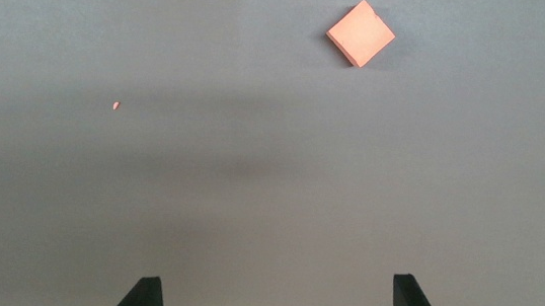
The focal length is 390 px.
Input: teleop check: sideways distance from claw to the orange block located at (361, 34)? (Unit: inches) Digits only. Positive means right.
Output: +3
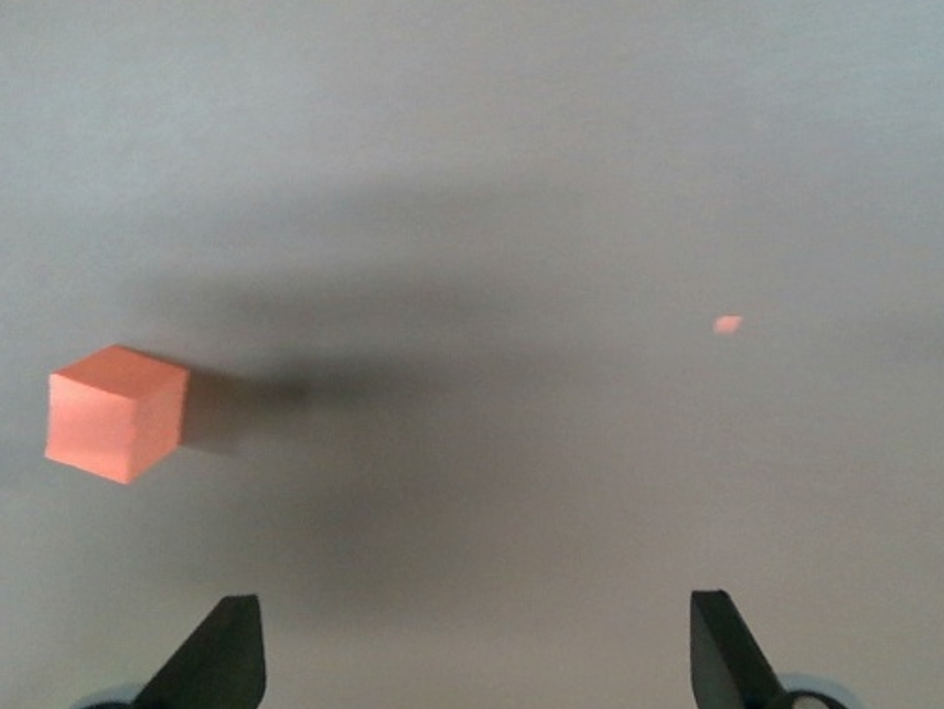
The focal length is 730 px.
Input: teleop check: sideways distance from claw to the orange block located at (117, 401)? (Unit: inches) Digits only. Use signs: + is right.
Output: -9
